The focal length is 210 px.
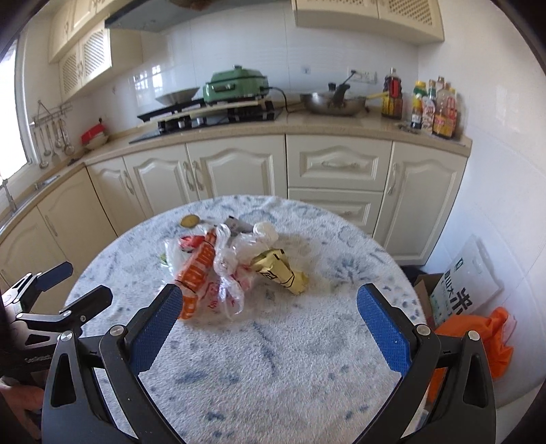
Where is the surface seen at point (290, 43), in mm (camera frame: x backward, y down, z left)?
(-839, -997, -128)

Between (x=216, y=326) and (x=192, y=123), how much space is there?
2.951 ft

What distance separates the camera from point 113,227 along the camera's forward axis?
117.7 cm

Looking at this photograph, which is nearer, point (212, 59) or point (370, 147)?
point (370, 147)

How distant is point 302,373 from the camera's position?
0.543 feet

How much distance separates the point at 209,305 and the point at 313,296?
0.410 ft

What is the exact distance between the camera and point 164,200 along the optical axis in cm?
94.1

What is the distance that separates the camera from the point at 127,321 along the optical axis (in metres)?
0.21

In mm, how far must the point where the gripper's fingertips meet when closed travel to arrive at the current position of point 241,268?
115

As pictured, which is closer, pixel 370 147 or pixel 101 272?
pixel 101 272

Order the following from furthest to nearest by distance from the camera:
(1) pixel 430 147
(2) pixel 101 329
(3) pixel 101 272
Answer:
(1) pixel 430 147
(3) pixel 101 272
(2) pixel 101 329

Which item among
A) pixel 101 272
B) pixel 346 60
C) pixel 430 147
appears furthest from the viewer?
pixel 346 60

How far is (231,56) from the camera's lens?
3.029ft

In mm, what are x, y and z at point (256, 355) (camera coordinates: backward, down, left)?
(-186, 134, 12)

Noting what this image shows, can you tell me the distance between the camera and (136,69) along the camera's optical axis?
97.9 cm

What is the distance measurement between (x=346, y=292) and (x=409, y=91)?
1.31 metres

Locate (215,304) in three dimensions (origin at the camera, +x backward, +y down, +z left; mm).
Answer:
(-233, 95, 62)

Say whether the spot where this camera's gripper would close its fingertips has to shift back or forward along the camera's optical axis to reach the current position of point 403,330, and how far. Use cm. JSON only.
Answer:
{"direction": "back", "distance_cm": 6.6}

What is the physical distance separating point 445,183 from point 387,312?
937 millimetres

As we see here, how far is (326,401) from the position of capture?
138 millimetres

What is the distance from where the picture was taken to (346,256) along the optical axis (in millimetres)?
284

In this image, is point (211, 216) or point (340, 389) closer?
point (340, 389)

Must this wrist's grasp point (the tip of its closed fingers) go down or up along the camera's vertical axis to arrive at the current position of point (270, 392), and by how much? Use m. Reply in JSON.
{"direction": "down", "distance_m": 0.122}

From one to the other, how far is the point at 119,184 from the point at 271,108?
2.918ft

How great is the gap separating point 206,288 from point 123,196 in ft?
3.50

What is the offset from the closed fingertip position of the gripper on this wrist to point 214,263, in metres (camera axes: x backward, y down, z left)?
(-0.098, 0.008, 0.061)

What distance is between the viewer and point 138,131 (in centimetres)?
119.6
